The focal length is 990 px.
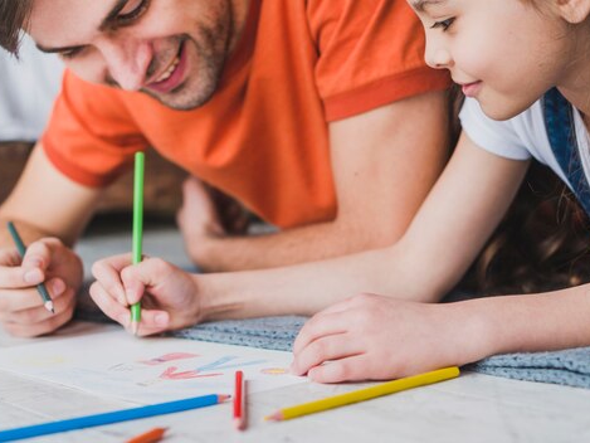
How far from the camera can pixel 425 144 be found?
1.38 metres

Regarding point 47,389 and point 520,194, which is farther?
point 520,194

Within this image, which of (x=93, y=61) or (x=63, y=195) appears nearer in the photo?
(x=93, y=61)

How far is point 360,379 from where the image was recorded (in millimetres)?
1000

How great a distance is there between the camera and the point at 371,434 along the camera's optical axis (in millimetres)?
844

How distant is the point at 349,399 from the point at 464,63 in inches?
15.0

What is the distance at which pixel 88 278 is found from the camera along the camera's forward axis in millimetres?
1711

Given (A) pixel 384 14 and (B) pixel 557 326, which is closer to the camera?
(B) pixel 557 326

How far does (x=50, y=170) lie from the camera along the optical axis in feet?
5.78

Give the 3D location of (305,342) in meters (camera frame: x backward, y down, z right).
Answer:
(-1.04, 0.13, 0.01)

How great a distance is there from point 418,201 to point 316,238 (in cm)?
23

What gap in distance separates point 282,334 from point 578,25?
49cm

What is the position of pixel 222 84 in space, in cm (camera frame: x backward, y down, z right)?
(-157, -22, -12)

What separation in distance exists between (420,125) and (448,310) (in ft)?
1.34

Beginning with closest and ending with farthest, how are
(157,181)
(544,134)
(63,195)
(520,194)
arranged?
(544,134) → (520,194) → (63,195) → (157,181)

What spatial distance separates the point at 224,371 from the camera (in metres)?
1.08

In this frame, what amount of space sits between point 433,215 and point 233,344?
301 millimetres

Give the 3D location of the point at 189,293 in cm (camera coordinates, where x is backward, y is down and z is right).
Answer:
(-128, 9, -14)

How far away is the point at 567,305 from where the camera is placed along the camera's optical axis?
1.05 meters

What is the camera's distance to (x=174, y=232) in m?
3.04

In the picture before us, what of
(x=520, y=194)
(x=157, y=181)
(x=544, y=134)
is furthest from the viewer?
(x=157, y=181)

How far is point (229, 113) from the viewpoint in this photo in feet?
5.29

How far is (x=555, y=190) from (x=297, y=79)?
0.44 meters
